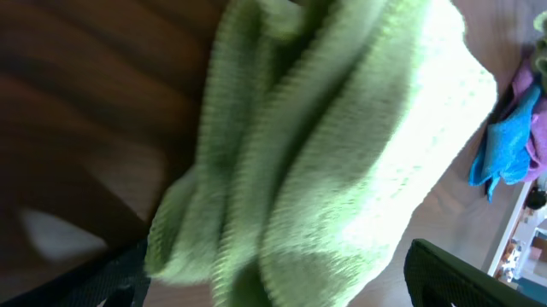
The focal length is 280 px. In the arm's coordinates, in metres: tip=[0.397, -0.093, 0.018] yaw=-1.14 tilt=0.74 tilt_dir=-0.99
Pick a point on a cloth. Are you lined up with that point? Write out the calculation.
Cloth: pixel (340, 118)
Where the gripper would land if lowered straight down: (272, 251)
Error right in the picture ≈ 0.018 m
Error up in the picture ≈ 0.046 m
Picture right, in the arm's axes = (cos(yaw), sin(yaw)) = (cos(-1.14), sin(-1.14)) = (0.418, -0.909)
Picture up, in the arm's axes = (-sin(yaw), cos(yaw)) = (0.909, 0.418)
Move = error right · picture right + error up · picture up = 0.018 · (0.418, -0.909) + 0.046 · (0.909, 0.418) = (0.049, 0.003) m
Target = tip + move = (0.397, -0.093) + (0.049, 0.003) = (0.446, -0.090) m
Distance to move = √(0.049² + 0.003²) = 0.049 m
Lined up (within 0.02 m)? 0.049 ≥ 0.02, so no
